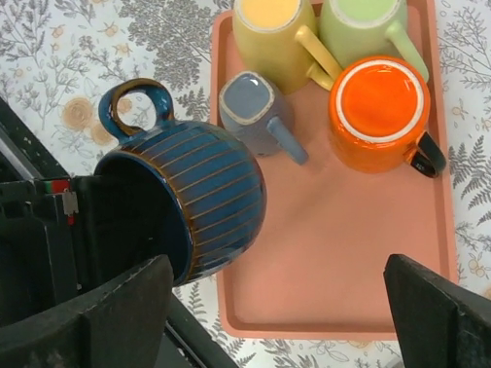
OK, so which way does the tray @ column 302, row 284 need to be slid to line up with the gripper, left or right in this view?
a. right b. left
b

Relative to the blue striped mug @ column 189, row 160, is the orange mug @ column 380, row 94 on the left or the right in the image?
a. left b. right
b

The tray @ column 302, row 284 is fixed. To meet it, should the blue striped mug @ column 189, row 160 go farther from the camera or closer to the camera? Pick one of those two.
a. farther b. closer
a

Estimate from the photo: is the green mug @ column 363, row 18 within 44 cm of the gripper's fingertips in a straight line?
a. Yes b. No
a

